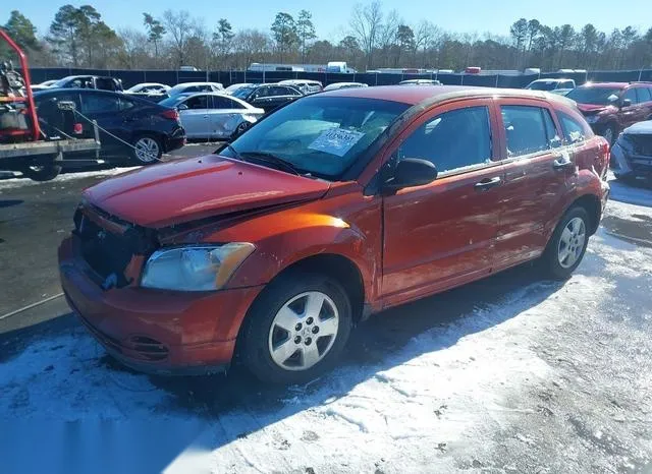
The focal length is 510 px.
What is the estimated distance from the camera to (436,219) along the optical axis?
3588 millimetres

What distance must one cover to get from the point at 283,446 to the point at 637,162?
952 cm

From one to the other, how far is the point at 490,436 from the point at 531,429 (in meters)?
0.26

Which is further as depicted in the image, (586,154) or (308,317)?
(586,154)

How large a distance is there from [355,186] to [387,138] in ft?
1.48

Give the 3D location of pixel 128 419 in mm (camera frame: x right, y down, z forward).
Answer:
(-1066, 988, 2777)

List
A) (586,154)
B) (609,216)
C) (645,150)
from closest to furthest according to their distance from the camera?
(586,154) → (609,216) → (645,150)

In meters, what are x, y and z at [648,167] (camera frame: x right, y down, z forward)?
(5.94, -1.28, 9.46)

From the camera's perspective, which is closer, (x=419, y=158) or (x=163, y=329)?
(x=163, y=329)

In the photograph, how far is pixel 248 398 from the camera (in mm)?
3006

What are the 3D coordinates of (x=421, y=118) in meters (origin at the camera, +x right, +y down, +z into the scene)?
(0.66, -0.82, 3.55)

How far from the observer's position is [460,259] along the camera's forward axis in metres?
3.86

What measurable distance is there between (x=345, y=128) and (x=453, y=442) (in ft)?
7.04

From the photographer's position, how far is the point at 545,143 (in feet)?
14.9

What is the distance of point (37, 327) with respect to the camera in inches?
147

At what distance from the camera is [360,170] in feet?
10.6

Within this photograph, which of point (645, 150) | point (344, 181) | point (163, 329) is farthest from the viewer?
point (645, 150)

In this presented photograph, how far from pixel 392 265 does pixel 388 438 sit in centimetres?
113

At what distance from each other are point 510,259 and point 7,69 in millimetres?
7151

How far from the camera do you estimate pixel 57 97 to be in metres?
9.58

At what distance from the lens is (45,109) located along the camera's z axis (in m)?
9.13

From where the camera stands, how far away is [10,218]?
21.5 feet

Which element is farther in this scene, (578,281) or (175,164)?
(578,281)
